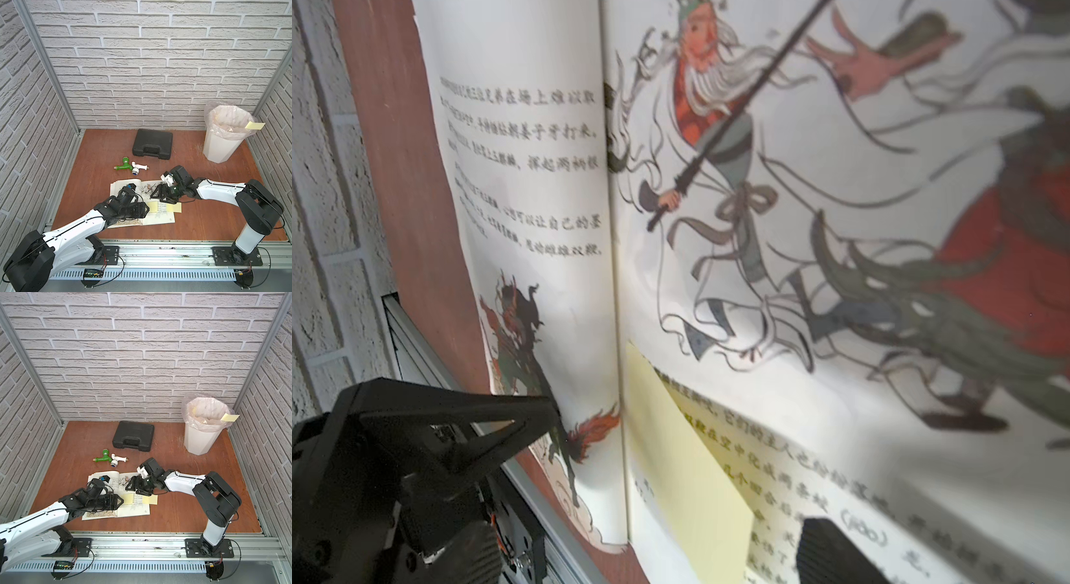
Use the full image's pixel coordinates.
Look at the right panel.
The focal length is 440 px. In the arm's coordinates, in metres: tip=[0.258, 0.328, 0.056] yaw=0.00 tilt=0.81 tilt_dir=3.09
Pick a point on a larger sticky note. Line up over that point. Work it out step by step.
Larger sticky note: at (688, 509)
Where the gripper would land: (772, 444)
Error right in the image: about -0.028 m
Error up in the image: about -0.046 m
Image right, in the arm's axes = (cos(yaw), sin(yaw)) = (cos(0.00), sin(0.00)) = (1.000, 0.000)
Image up, in the arm's axes = (-sin(yaw), cos(yaw)) = (0.000, 1.000)
Move = error right * image right + error up * image up = -0.028 * (1.000, 0.000) + (-0.046) * (0.000, 1.000) = (-0.028, -0.046) m
Target = tip + move = (0.258, 0.328) + (-0.028, -0.046) = (0.230, 0.282) m
Distance to move = sqrt((-0.028)^2 + (-0.046)^2) = 0.054 m
Lined up before the move (within 0.02 m)? 0.054 >= 0.02, so no
